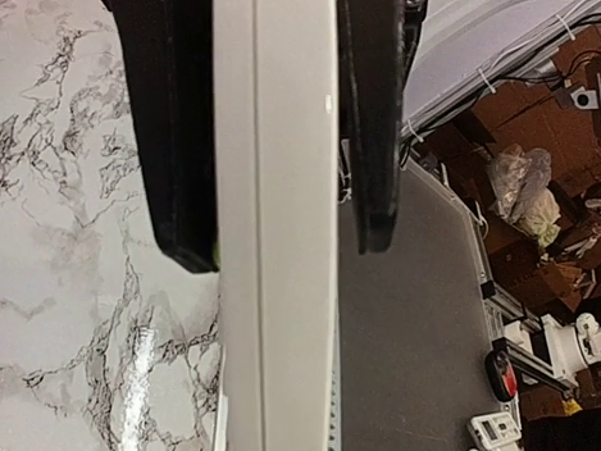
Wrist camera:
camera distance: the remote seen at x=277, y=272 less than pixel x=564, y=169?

yes

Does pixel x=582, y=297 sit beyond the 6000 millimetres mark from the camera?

no

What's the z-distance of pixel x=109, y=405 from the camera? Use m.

0.234 metres

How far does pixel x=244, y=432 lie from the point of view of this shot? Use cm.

5.7 centimetres

